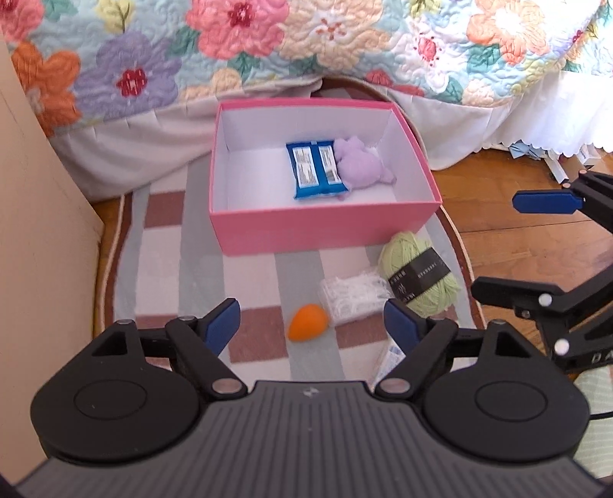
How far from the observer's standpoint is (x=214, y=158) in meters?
0.33

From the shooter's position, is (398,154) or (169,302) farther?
(398,154)

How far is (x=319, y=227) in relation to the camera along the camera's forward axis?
0.34 metres

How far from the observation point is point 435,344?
0.07m

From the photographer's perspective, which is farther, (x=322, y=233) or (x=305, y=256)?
(x=305, y=256)

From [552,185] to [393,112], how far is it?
0.60 meters

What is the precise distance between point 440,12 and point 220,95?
0.36 m

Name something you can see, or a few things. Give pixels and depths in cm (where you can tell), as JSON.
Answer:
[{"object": "blue packet", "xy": [315, 169], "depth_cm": 43.4}, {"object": "purple plush toy", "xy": [362, 167], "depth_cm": 43.3}, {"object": "rug", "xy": [253, 276], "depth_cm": 36.6}, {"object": "clear plastic case", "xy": [354, 297]}, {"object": "pink box", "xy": [326, 230], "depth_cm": 34.6}, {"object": "orange ball", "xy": [307, 328], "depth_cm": 31.4}]

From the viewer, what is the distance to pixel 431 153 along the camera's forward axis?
0.49 metres

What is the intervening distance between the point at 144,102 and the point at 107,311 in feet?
0.98

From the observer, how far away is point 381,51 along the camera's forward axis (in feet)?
1.11

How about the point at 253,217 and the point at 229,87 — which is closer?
the point at 253,217

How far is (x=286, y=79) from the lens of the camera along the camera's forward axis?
41.6cm

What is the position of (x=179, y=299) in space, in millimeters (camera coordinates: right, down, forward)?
(-168, 80, 336)

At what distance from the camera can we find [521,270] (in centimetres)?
43.4

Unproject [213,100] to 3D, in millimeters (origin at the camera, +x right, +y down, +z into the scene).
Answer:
(-152, -214, 394)

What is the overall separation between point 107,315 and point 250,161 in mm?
328

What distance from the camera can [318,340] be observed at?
0.33 m
